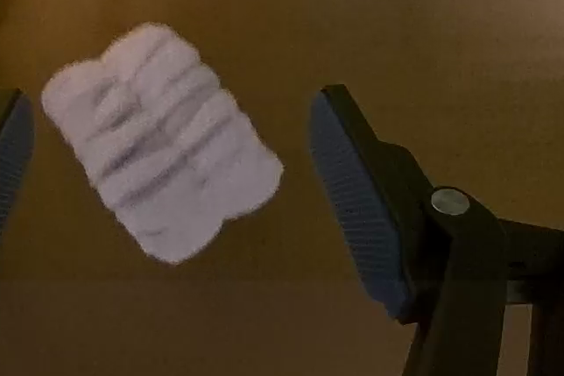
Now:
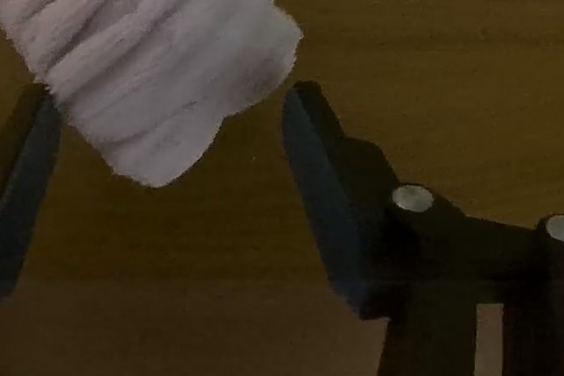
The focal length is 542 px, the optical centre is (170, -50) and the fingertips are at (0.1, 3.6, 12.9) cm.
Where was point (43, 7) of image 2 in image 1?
[102, 134]
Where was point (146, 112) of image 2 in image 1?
[171, 215]
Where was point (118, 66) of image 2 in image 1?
[155, 182]
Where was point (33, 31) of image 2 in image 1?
[93, 150]
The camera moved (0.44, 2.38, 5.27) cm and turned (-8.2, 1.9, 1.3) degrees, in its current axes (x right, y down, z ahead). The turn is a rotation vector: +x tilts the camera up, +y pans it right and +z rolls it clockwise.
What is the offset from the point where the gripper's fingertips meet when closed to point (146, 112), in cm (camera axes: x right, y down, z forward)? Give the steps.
Same point in image 1: (171, 215)
Lens distortion: too large to triangulate
Depth by eye: about 11.1 cm
Right of the camera = (x - centre x) * depth / focal length = (146 - 170) * 11.1 / 542 = -0.5 cm
Down from the camera = (y - centre y) * depth / focal length = (112 - (-50)) * 11.1 / 542 = 3.3 cm
From the fingertips = (right, down, depth) - fingertips = (-0.5, 3.3, 11.1) - (0.1, 3.6, 12.9) = (-0.6, -0.3, -1.8) cm
Would the fingertips close on that exact spot? yes
